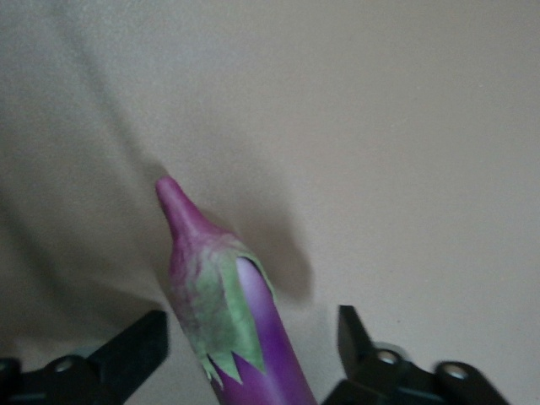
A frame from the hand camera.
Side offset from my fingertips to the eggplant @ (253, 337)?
It's 4 mm right.

